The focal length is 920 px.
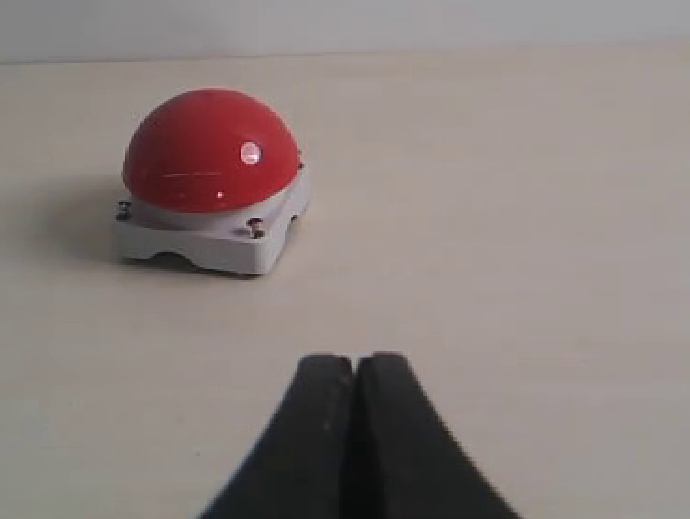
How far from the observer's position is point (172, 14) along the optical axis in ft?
2.180

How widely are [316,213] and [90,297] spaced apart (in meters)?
0.126

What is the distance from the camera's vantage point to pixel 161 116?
0.457 metres

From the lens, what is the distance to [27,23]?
674 millimetres

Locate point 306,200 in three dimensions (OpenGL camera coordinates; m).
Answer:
(-0.021, 0.033, -0.514)

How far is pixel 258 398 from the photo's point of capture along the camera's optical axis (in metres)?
0.392

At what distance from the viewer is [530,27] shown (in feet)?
2.168

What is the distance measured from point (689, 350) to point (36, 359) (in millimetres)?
287

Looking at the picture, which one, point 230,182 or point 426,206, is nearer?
point 230,182

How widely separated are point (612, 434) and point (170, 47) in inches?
17.83

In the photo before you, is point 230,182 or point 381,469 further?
point 230,182

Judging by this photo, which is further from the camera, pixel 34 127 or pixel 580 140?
pixel 34 127

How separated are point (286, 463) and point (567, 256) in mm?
389

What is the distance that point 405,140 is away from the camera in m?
0.566

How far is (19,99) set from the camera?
64.1 cm

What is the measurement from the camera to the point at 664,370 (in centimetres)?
39.4

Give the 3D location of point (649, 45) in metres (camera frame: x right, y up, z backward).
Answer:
(0.223, 0.156, -0.661)

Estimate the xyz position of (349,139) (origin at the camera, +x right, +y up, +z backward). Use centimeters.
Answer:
(0.3, 7.5, -56.9)

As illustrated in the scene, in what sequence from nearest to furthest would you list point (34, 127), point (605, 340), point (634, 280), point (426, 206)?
point (605, 340), point (634, 280), point (426, 206), point (34, 127)

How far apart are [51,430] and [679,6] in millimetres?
509

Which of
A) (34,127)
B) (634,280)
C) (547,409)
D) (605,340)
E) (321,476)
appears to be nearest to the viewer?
(321,476)

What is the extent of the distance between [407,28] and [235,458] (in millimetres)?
396

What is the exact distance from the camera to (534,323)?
0.421 metres
